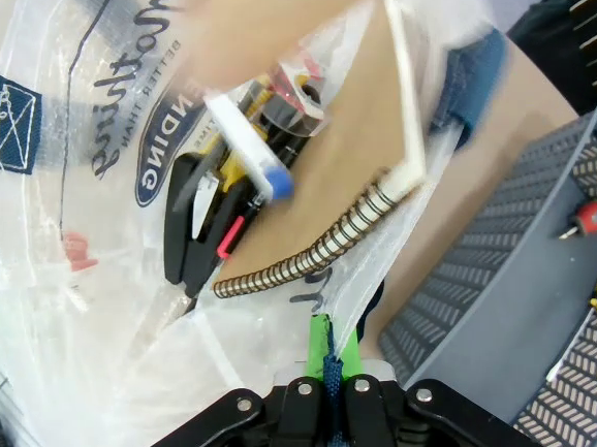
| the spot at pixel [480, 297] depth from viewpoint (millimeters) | 238 |
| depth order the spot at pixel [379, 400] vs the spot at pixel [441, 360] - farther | spot at pixel [441, 360] |
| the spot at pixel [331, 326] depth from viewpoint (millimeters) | 133 |
